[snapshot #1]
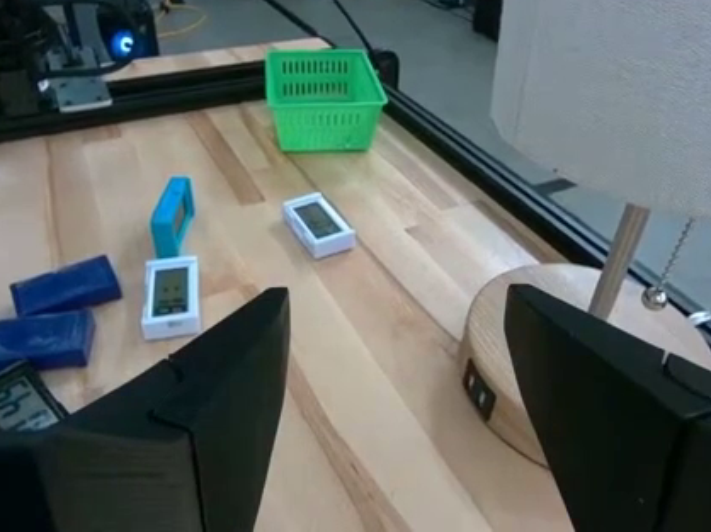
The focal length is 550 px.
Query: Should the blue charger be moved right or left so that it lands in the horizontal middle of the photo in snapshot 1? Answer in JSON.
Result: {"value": "right"}
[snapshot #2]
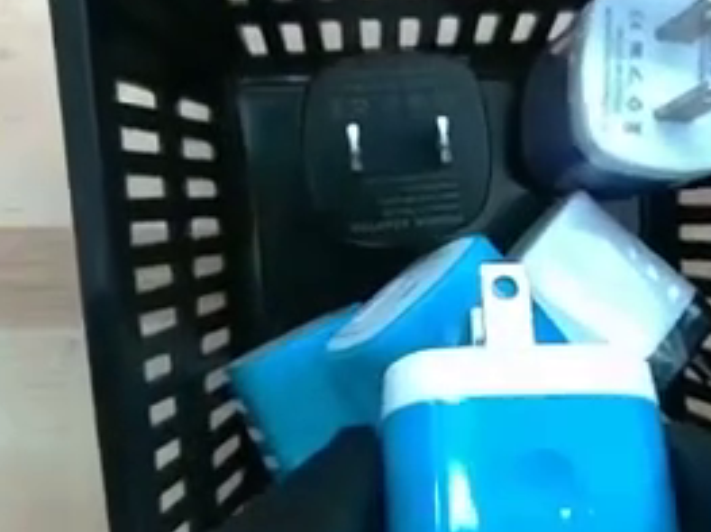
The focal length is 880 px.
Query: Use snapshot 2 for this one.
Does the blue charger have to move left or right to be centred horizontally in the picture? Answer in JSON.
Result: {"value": "left"}
